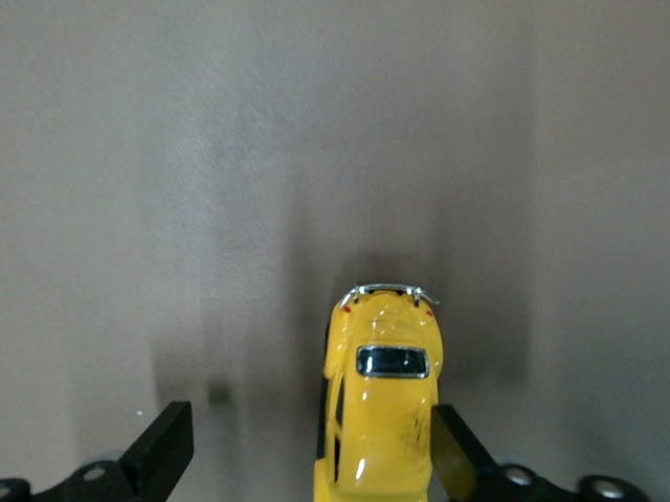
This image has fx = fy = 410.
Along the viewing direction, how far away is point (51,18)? 15.0 cm
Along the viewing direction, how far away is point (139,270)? 16.1 cm
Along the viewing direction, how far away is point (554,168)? 16.8 cm
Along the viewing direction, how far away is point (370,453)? 13.1 cm
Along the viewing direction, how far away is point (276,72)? 15.7 cm
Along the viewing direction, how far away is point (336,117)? 16.0 cm
